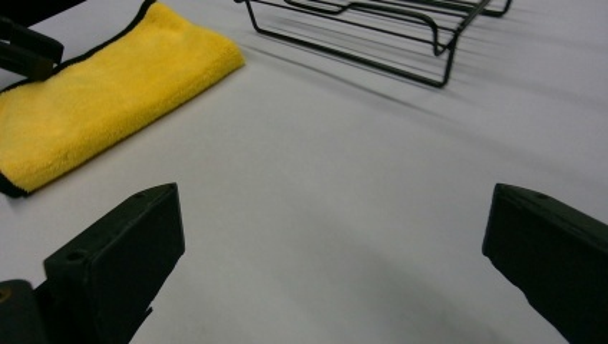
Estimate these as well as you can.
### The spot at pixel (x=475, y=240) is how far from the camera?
14.7 cm

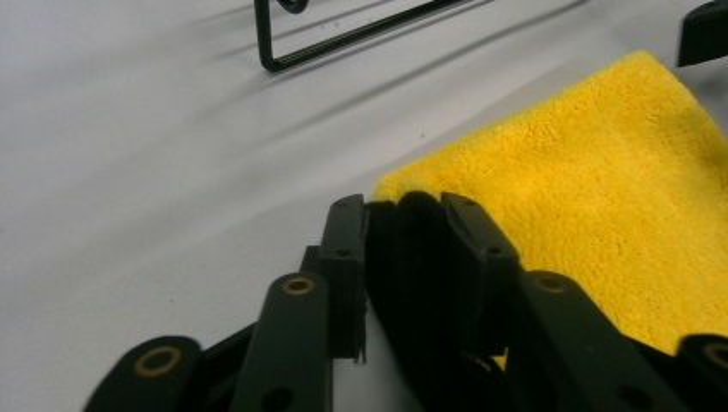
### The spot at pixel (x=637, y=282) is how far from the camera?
11.3 cm

